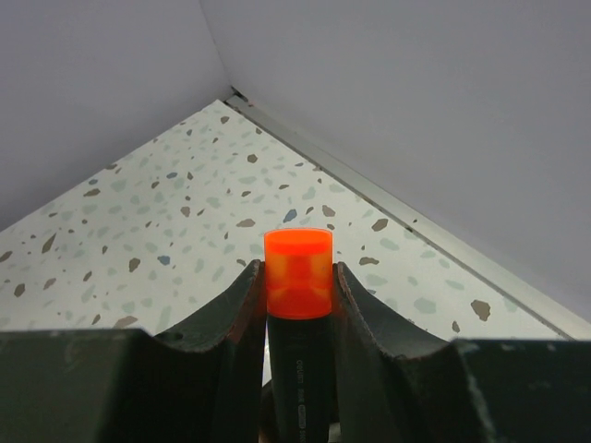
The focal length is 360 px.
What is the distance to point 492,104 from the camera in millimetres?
259

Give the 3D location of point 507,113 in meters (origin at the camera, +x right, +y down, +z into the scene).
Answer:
(0.145, -0.080, 0.255)

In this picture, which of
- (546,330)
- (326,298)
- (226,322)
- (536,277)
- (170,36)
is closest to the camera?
(226,322)

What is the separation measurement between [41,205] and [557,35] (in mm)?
636

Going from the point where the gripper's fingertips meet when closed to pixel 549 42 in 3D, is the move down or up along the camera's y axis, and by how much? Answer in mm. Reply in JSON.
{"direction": "up", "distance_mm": 123}

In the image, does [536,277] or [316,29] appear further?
[316,29]

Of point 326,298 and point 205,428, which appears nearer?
point 205,428

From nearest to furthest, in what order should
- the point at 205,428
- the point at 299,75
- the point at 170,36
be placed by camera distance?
the point at 205,428
the point at 299,75
the point at 170,36

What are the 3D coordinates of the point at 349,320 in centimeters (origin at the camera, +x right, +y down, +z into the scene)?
(1.2, 2.4, 9.2)

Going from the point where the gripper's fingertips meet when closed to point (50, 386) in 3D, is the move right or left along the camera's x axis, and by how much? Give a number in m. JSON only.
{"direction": "left", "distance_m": 0.020}

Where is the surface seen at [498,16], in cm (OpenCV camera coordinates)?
(11.9, -12.8, 21.8)

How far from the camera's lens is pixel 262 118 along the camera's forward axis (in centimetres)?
57.0

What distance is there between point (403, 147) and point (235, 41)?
0.315 meters

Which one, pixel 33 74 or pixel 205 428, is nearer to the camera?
pixel 205 428

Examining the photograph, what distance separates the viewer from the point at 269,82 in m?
0.520

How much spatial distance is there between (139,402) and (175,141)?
56.9 cm

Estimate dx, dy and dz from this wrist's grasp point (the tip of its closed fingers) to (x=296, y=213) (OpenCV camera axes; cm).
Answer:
(-0.5, -3.3, 27.3)

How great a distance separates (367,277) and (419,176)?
0.120m

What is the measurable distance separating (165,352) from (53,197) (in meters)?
0.621

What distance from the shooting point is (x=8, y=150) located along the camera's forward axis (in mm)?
491

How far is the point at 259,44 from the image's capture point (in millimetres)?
478

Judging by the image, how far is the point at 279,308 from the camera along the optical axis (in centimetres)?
13.1

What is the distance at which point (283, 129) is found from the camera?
0.538 metres

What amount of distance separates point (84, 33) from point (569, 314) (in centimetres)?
63.3

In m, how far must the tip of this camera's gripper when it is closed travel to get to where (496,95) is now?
0.204

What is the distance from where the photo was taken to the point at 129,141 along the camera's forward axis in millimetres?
579

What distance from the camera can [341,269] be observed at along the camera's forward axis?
0.134 m
